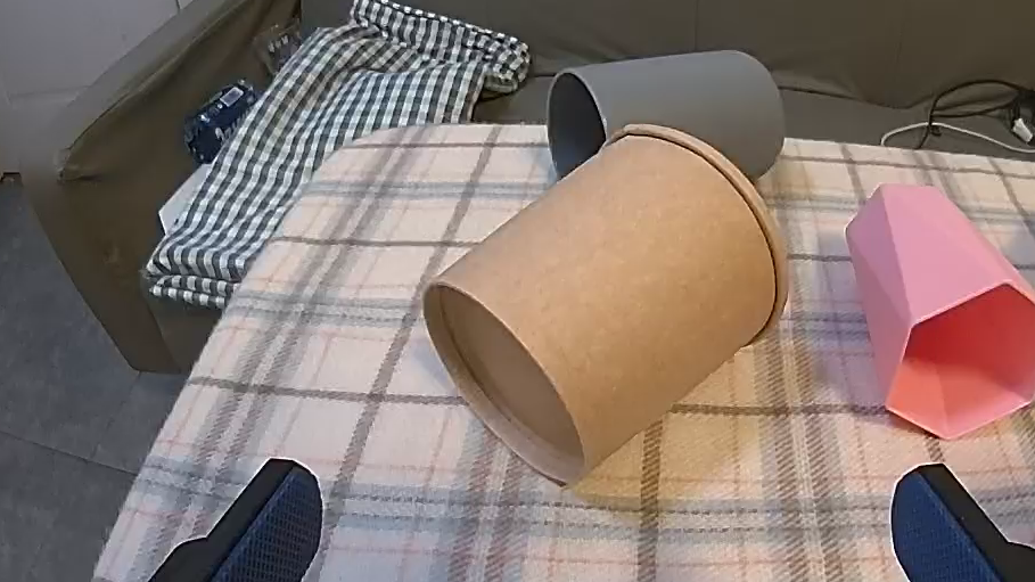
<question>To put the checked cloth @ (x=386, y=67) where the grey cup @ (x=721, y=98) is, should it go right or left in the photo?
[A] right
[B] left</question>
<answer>A</answer>
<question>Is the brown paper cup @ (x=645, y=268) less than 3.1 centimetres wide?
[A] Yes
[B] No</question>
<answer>B</answer>
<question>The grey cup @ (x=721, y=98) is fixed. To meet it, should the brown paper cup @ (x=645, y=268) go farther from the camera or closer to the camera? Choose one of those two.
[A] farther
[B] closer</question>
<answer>A</answer>
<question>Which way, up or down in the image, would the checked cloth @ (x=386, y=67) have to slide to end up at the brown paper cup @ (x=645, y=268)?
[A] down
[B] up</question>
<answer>A</answer>
